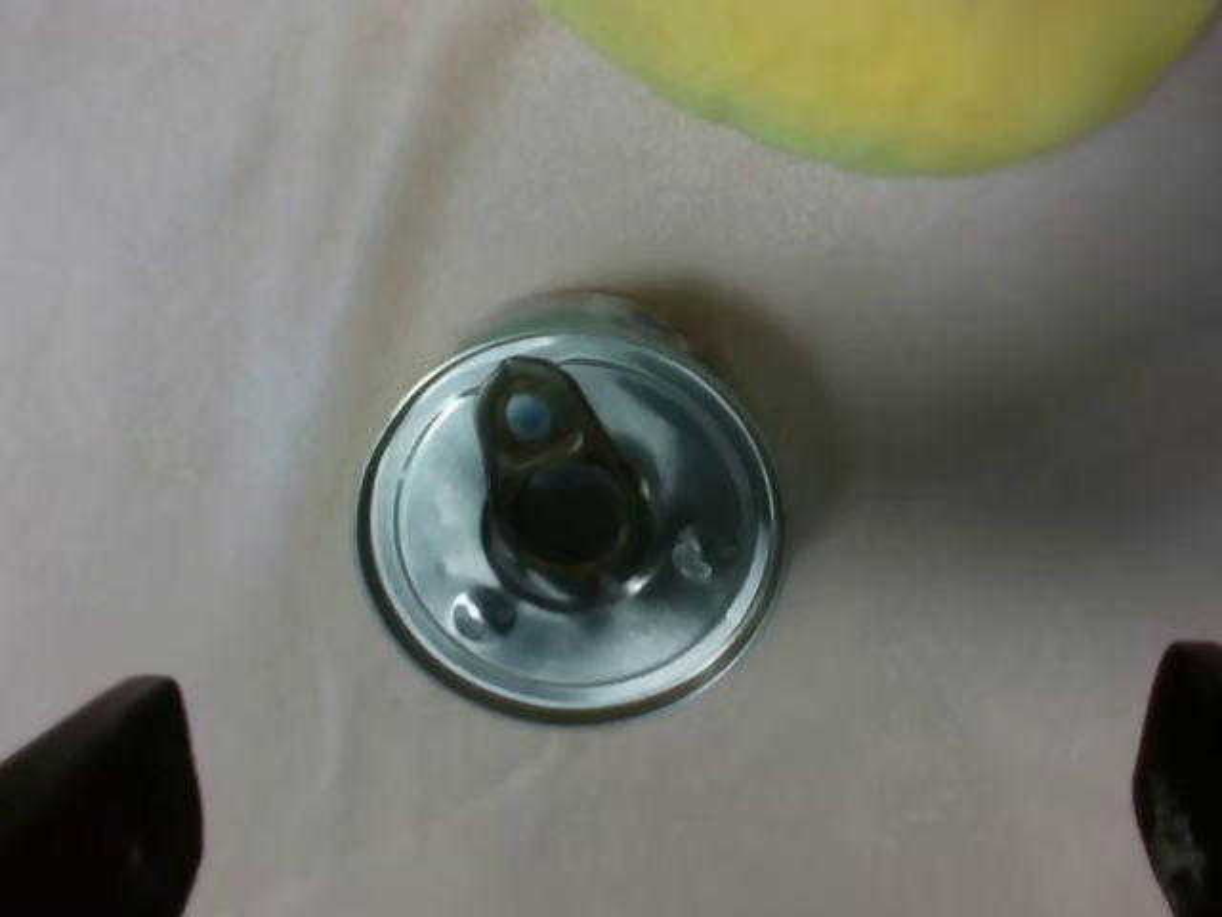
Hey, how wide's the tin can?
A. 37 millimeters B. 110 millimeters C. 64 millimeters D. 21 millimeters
C. 64 millimeters
